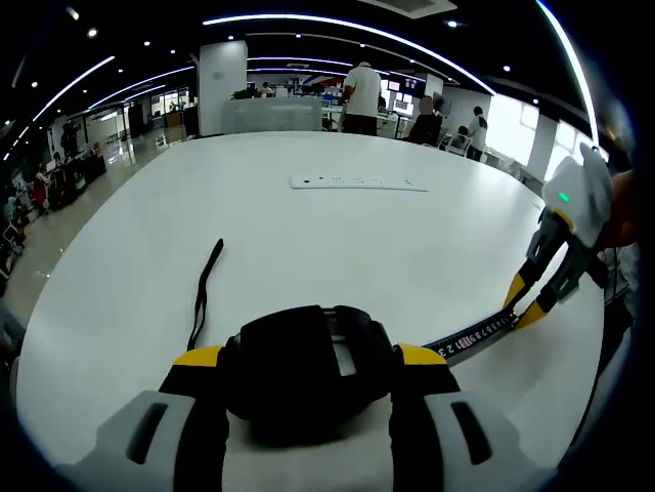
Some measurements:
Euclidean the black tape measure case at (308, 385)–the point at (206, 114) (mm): 6034
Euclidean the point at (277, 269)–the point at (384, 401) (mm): 152
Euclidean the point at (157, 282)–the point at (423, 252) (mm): 308
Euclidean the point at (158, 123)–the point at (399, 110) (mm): 5524
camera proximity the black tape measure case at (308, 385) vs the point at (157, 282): black tape measure case at (308, 385)
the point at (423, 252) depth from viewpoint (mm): 247
